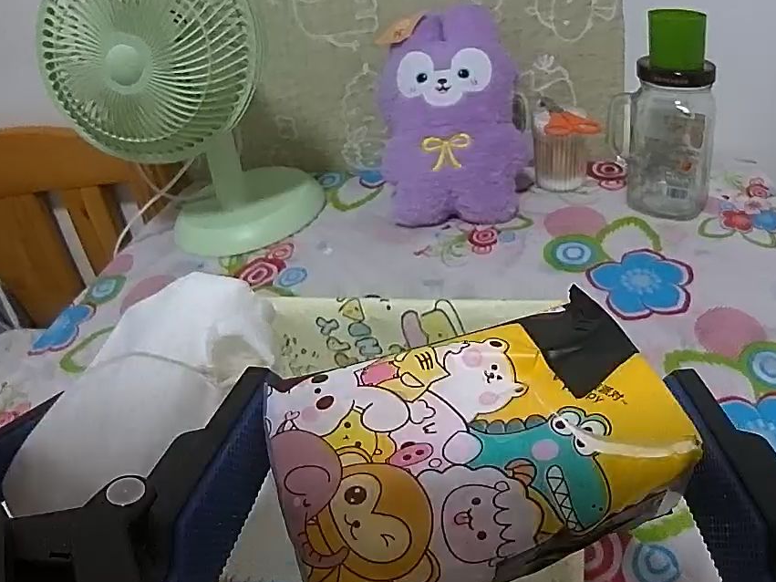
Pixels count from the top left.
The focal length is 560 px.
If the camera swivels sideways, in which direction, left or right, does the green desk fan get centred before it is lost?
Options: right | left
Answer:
left
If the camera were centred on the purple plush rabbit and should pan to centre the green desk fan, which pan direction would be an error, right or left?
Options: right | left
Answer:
right
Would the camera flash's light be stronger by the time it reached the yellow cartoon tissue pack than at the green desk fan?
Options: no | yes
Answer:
yes
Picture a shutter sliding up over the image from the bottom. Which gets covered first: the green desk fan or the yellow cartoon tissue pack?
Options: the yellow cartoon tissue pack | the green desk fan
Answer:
the yellow cartoon tissue pack
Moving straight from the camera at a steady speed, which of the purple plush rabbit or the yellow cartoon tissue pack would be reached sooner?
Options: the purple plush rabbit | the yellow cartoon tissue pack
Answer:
the yellow cartoon tissue pack
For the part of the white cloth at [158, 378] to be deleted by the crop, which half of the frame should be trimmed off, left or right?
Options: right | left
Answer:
left
